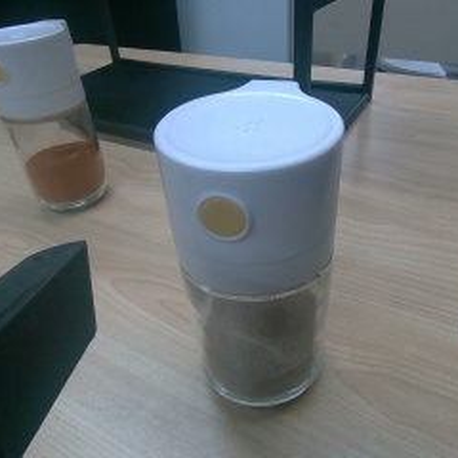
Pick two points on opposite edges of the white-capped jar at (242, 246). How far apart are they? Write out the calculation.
Actual size ≈ 5.3 cm
Endpoints: (178, 259), (334, 229)
Size in the image = √((334 - 178)² + (259 - 229)²) = 159 px
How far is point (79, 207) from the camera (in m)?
0.345
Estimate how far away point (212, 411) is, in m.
0.204
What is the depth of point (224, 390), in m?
0.196
